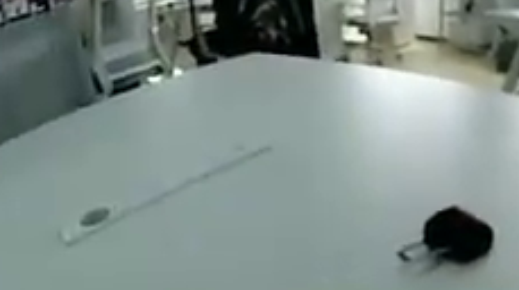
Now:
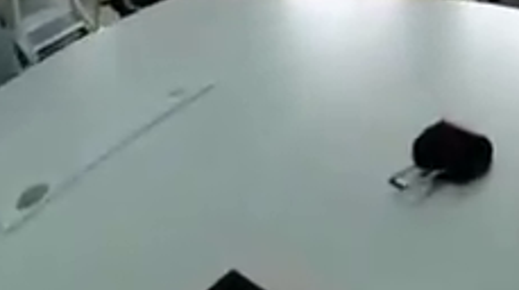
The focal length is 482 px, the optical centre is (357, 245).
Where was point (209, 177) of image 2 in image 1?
[250, 228]
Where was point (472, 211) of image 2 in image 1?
[466, 287]
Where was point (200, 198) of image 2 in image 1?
[240, 244]
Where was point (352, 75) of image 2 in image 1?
[390, 156]
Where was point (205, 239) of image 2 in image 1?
[236, 276]
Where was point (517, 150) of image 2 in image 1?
[516, 239]
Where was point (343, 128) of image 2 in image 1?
[371, 202]
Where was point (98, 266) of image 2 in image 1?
[145, 284]
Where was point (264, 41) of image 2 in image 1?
[319, 113]
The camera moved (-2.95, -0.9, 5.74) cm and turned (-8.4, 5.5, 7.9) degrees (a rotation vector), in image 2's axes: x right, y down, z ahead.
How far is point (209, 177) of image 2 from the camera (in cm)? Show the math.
In image 1: (250, 228)
Lens distortion: too large to triangulate
Depth by eye ≈ 37.2 cm
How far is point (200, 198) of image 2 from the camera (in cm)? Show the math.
In image 1: (240, 244)
Lens distortion: too large to triangulate
Depth by eye ≈ 35.4 cm
